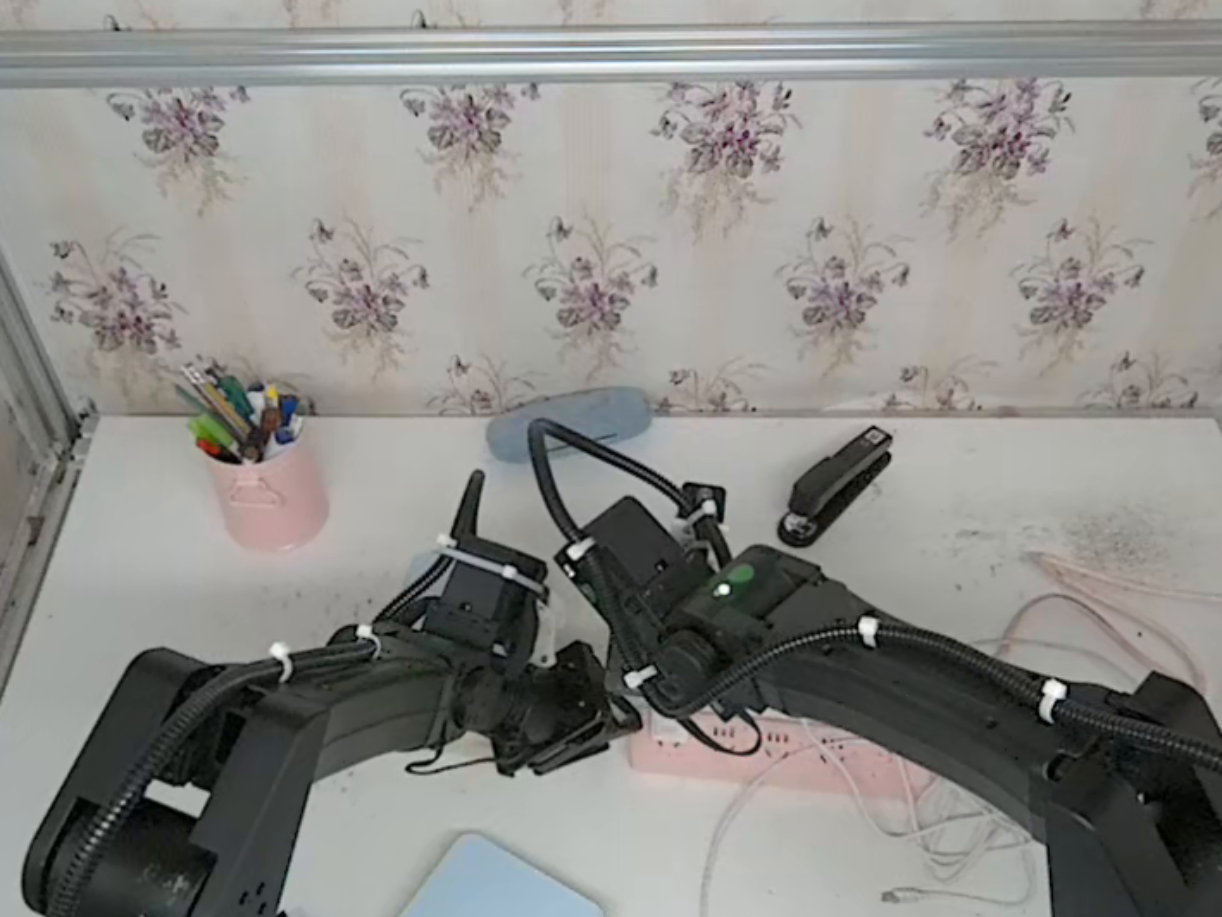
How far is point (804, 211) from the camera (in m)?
1.101
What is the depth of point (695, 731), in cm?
76.3
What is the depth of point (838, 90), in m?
1.031
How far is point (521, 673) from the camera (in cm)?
86.0
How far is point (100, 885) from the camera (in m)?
0.523
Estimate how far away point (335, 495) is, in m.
1.162
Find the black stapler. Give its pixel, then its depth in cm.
(840, 478), 112.4 cm
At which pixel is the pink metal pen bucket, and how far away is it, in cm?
(280, 500), 105.2 cm
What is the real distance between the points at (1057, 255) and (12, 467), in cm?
98.9
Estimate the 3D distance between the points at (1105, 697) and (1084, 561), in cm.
60.1
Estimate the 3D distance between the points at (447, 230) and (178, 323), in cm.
27.5
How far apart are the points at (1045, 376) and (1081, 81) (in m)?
0.307
